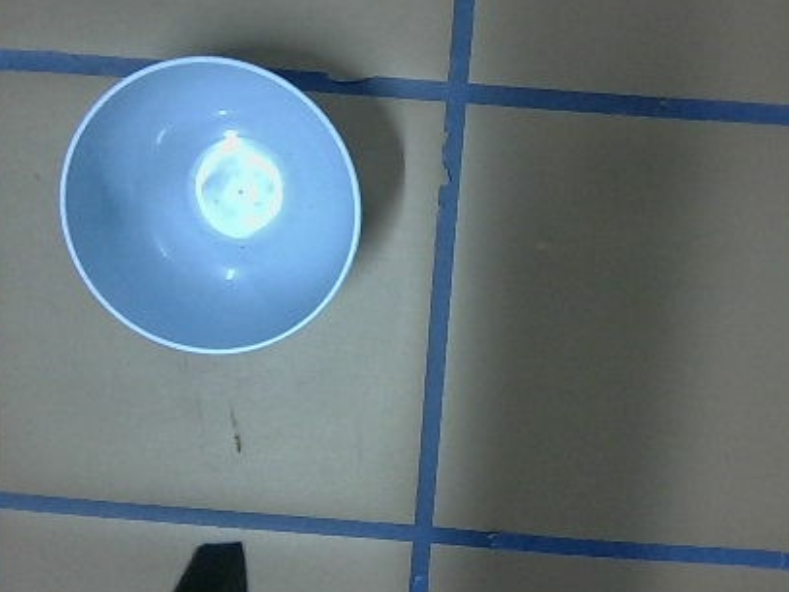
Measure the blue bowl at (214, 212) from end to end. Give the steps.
True size: about 13.4 cm
Edge pixels: (61, 204), (359, 204)
Apparent size = 359 - 61 = 298 px
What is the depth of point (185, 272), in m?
0.444
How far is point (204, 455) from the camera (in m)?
0.484
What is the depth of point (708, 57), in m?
0.437
